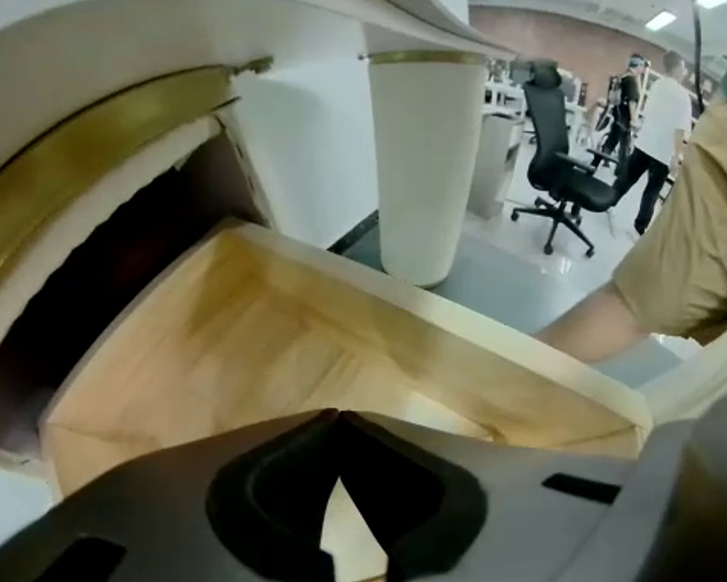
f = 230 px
Of the point at x=234, y=116 and the point at x=501, y=107, the more remote from the camera is the point at x=501, y=107.
Between the point at x=222, y=342 and the point at x=498, y=303, the more distant from the lens is the point at x=498, y=303.
In camera coordinates, the bare wooden drawer at x=228, y=355 has a depth of 7.3 inches.
Of the point at x=367, y=245 and the point at x=310, y=320, the camera is closer to the point at x=310, y=320.
The distance from the camera to the point at x=232, y=335 is 7.5 inches.
